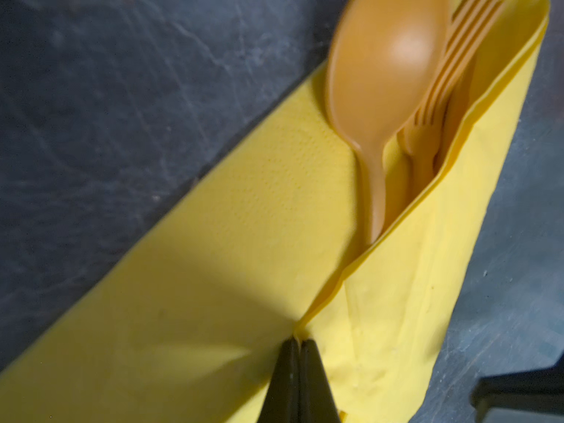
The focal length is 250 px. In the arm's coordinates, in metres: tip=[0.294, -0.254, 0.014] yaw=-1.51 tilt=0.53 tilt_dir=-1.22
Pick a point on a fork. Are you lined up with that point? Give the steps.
Fork: pixel (449, 65)
Spot straight below the gripper: (296, 357)
Gap right in the picture ≈ 0.052 m
Gap up in the picture ≈ 0.096 m
Picture right, in the arm's axes = (cos(yaw), sin(yaw)) = (cos(-1.51), sin(-1.51)) = (0.061, -0.998)
Picture up, in the arm's axes = (-sin(yaw), cos(yaw)) = (0.998, 0.061)
Move = gap right × picture right + gap up × picture up = 0.052 × (0.061, -0.998) + 0.096 × (0.998, 0.061) = (0.099, -0.046) m
Target = tip + move = (0.294, -0.254) + (0.099, -0.046) = (0.393, -0.300) m
Length of the move = √(0.099² + (-0.046)²) = 0.109 m
Lined up (within 0.02 m)? 0.109 ≥ 0.02, so no
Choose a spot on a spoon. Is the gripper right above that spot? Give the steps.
Spoon: pixel (380, 69)
Spot straight below the gripper: (296, 357)
Gap right in the picture ≈ 0.023 m
Gap up in the picture ≈ 0.092 m
Picture right, in the arm's axes = (cos(yaw), sin(yaw)) = (cos(-1.51), sin(-1.51)) = (0.061, -0.998)
Picture up, in the arm's axes = (-sin(yaw), cos(yaw)) = (0.998, 0.061)
Move = gap right × picture right + gap up × picture up = 0.023 × (0.061, -0.998) + 0.092 × (0.998, 0.061) = (0.093, -0.017) m
Target = tip + move = (0.294, -0.254) + (0.093, -0.017) = (0.387, -0.271) m
Length of the move = √(0.093² + (-0.017)²) = 0.095 m
Lined up (within 0.02 m)? 0.095 ≥ 0.02, so no
